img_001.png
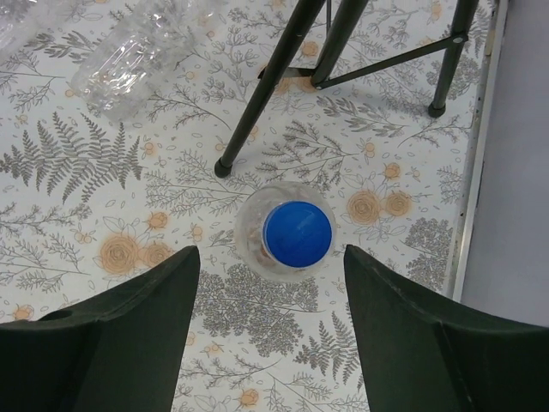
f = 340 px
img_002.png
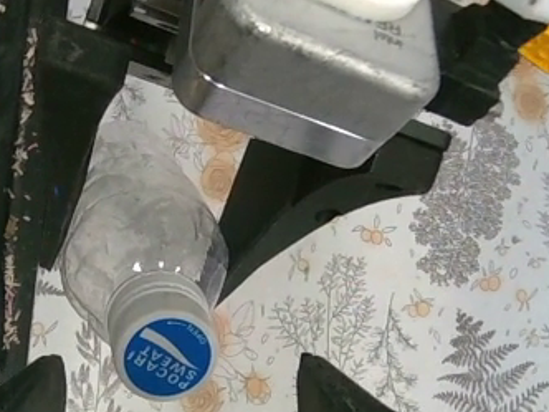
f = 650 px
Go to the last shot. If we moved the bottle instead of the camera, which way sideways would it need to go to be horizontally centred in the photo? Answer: right
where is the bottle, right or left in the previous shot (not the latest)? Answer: left
